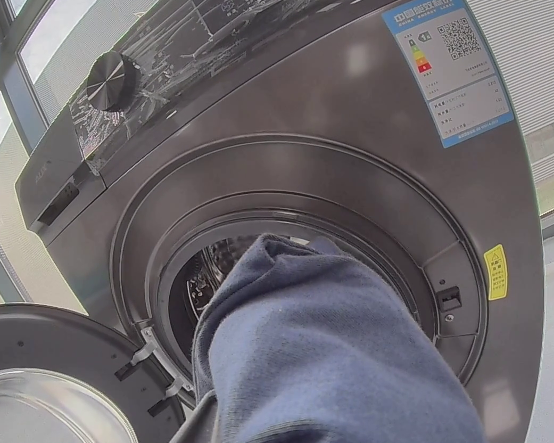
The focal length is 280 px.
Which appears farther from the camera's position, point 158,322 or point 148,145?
point 158,322

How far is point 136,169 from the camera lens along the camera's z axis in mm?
258

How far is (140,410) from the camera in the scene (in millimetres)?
308

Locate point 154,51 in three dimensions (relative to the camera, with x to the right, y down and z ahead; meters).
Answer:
(-0.104, -0.155, 0.211)

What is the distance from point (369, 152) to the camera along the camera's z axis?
0.697ft

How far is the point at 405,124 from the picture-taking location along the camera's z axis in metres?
0.20

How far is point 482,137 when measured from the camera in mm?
186

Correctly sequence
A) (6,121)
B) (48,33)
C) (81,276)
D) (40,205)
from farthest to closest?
(6,121), (48,33), (81,276), (40,205)

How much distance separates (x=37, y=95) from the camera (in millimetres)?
1120

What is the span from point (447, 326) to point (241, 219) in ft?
0.76

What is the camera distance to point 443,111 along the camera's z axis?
0.19m

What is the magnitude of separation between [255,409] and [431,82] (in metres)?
0.23

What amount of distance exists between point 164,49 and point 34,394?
0.42m

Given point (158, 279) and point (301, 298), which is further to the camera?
point (158, 279)

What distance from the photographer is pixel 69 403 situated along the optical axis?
24.2cm

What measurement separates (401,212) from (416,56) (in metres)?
0.12

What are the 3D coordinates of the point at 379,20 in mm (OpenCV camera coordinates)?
(78, -146, 175)

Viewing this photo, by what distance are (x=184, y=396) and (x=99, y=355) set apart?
165 millimetres

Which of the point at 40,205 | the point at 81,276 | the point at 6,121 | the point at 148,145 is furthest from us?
the point at 6,121

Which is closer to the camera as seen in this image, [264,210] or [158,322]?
[264,210]

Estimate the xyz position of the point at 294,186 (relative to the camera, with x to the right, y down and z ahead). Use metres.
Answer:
(0.015, -0.031, 0.241)

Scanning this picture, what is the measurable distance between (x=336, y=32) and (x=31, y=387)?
0.49m

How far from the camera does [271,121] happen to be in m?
0.22
